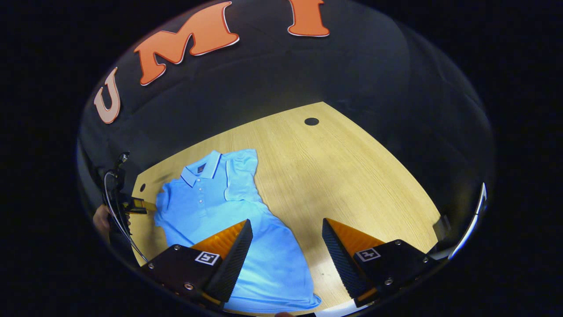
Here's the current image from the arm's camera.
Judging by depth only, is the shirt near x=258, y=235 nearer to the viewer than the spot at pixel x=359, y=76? Yes
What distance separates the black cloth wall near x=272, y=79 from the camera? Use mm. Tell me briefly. It's 401 millimetres away.
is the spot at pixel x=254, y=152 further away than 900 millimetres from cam No
